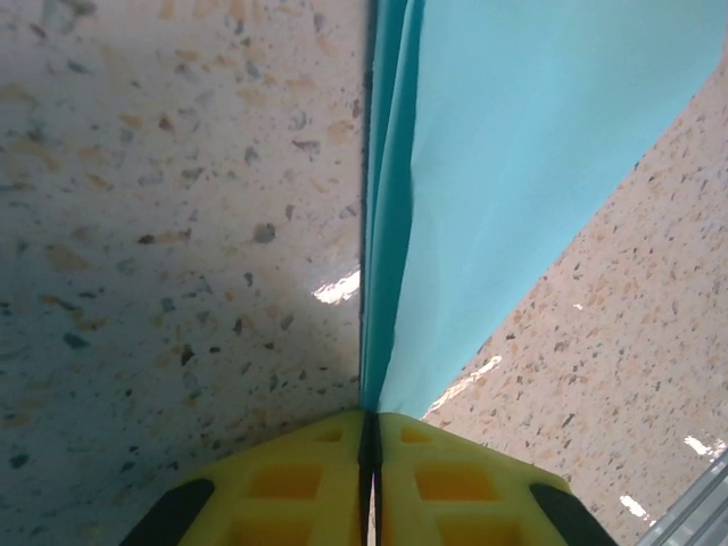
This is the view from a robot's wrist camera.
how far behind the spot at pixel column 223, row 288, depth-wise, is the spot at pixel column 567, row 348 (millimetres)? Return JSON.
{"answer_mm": 51}
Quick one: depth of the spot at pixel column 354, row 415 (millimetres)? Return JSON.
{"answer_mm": 86}
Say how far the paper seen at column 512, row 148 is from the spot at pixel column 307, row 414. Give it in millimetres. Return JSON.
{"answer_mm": 68}
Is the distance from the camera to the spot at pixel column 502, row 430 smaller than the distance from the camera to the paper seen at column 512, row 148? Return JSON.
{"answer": false}
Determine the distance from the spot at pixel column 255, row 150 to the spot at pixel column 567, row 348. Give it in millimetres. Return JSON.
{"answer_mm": 99}
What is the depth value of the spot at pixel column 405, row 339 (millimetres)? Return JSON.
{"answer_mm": 91}
